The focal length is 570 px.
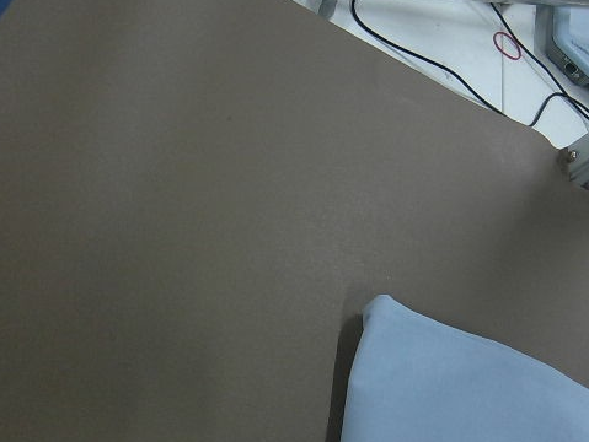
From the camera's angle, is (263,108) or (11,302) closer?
(11,302)

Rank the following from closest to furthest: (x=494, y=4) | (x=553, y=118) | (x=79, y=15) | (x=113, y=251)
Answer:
1. (x=113, y=251)
2. (x=79, y=15)
3. (x=553, y=118)
4. (x=494, y=4)

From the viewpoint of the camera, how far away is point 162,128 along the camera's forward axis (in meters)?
0.29

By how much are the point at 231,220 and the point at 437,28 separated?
460 mm

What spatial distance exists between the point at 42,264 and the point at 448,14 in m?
0.57

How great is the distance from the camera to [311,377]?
0.852 ft

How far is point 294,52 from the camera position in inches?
14.06

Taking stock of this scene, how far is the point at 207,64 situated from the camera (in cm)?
32.1

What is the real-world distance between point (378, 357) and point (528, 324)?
0.379 ft

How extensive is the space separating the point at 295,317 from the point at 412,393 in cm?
7.0

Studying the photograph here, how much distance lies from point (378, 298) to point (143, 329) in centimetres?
12.1

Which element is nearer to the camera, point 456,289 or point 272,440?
point 272,440

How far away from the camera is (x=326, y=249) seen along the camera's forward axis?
29.7 centimetres

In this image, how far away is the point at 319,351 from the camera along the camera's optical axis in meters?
0.27

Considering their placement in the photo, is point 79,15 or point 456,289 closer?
point 79,15

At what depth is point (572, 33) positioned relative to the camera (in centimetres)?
72.8

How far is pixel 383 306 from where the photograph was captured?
0.29 meters

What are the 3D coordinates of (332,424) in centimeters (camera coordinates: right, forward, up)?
(1.7, 25.4, -9.2)

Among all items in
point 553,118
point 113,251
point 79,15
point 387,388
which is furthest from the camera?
point 553,118

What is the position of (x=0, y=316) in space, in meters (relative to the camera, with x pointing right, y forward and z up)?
(-0.110, 0.217, -0.036)

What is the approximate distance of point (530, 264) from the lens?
36.3 cm

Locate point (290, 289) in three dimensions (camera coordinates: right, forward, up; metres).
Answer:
(-0.002, 0.277, -0.033)

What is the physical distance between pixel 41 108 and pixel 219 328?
128mm
